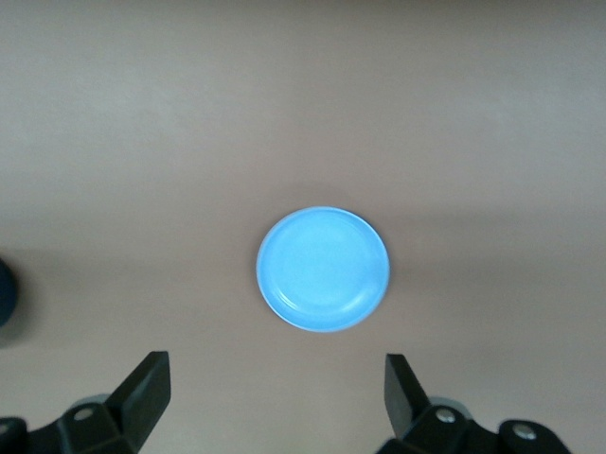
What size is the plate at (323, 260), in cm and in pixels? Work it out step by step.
Real size: about 19.9 cm
Edges: (257, 269), (388, 269)
Apparent size = 388 - 257 = 131 px
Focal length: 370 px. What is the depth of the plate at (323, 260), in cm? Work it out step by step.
Distance = focal length * real size / apparent size = 370 * 19.9 / 131 = 56.2 cm
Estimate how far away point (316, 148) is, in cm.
53.8
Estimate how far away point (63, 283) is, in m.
0.59
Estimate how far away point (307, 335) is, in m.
0.59
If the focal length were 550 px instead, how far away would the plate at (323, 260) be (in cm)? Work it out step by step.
Distance = focal length * real size / apparent size = 550 * 19.9 / 131 = 83.5 cm
